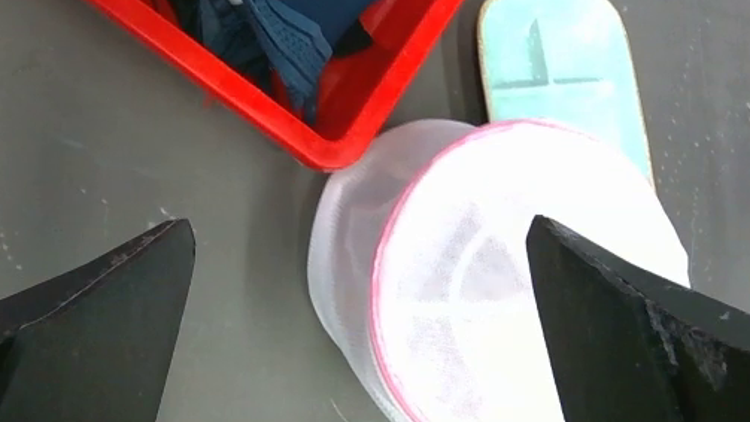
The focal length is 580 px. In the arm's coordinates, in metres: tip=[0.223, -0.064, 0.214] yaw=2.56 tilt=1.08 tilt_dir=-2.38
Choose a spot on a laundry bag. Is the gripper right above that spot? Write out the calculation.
Laundry bag: at (421, 276)
Spot straight below the gripper: (225, 243)
Error right in the picture ≈ 0.073 m
Error up in the picture ≈ -0.016 m
Picture right, in the arm's axes = (cos(yaw), sin(yaw)) = (cos(2.56), sin(2.56)) = (-0.836, 0.549)
Picture up, in the arm's axes = (-sin(yaw), cos(yaw)) = (-0.549, -0.836)
Move = error right * picture right + error up * picture up = 0.073 * (-0.836, 0.549) + (-0.016) * (-0.549, -0.836) = (-0.052, 0.053) m
Goal = tip + move = (0.223, -0.064) + (-0.052, 0.053) = (0.171, -0.011) m
Distance to move = sqrt((-0.052)^2 + 0.053^2) = 0.074 m
Lined up (within 0.02 m)? 0.074 >= 0.02, so no
